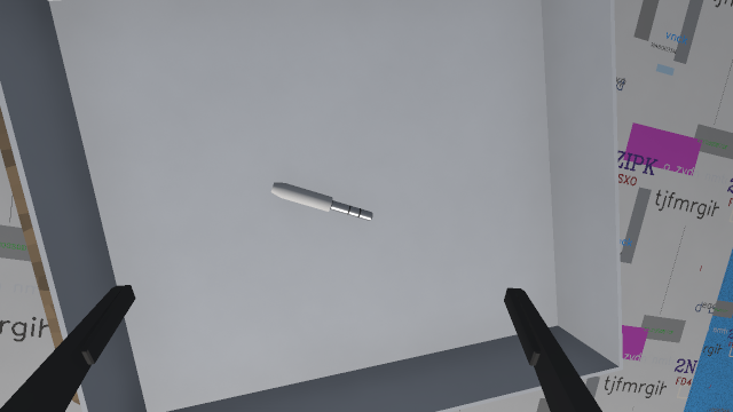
### What depth does the camera see point (557,76) at in inches? Format: JSON
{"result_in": 11.4}

### The plug at (317,200) — depth in inches? Format: JSON
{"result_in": 10.8}

### distance from camera to the bin at (353,121) in inches? Format: JSON
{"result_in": 11.1}

### Tell me the distance from the viewpoint to point (184,228). I need it in inches. Format: JSON
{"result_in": 10.7}

### Work out whether point (503,169) or point (182,73) is the more distant one. Format: JSON
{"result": "point (503,169)"}

### Can you tell how far point (111,187) is from the camera in inches? Format: JSON
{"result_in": 10.3}

### Check which of point (24,118) and point (654,295) is farther from the camera. Format: JSON
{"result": "point (654,295)"}

